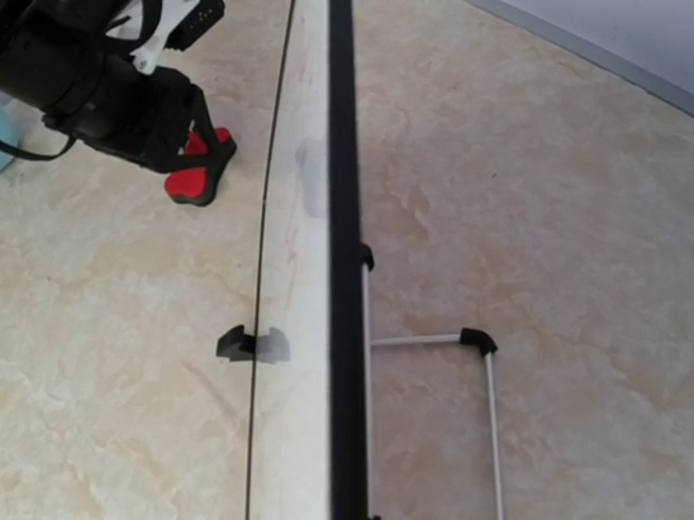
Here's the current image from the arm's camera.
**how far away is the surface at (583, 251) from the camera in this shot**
around 42.9 centimeters

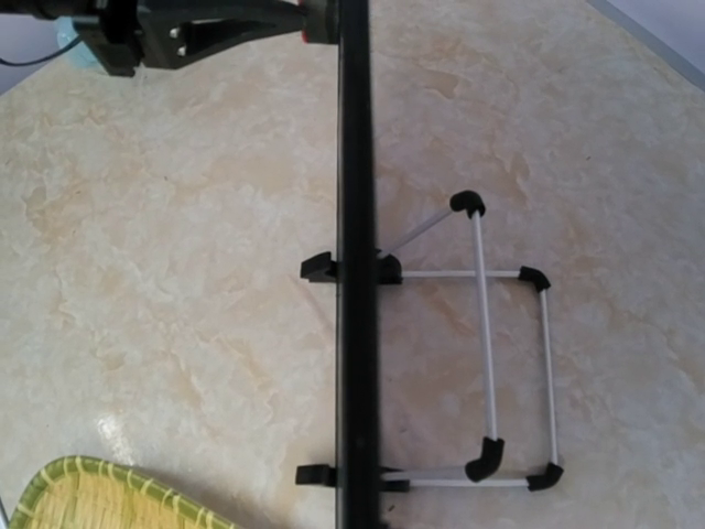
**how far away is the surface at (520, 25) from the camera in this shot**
around 51.6 centimeters

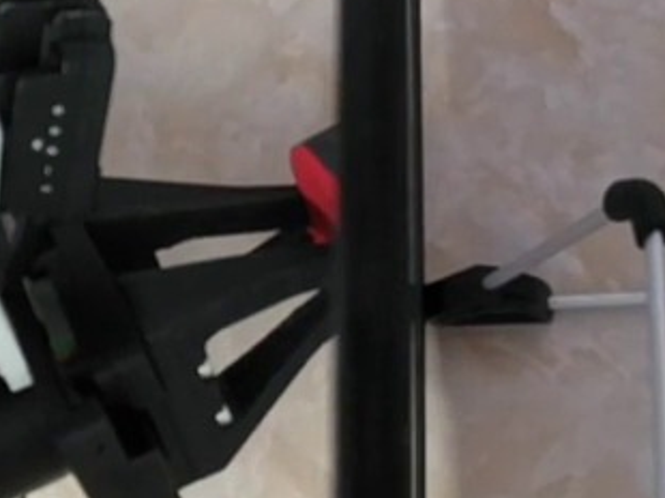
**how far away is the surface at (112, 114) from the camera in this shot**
around 46.9 centimeters

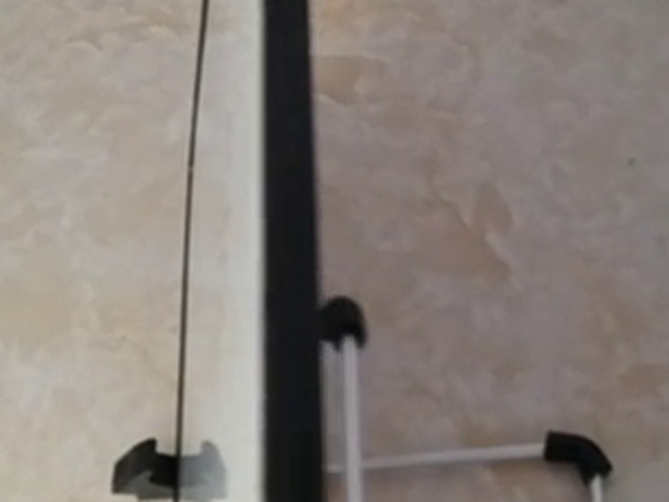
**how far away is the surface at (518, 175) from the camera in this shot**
around 46.5 centimeters

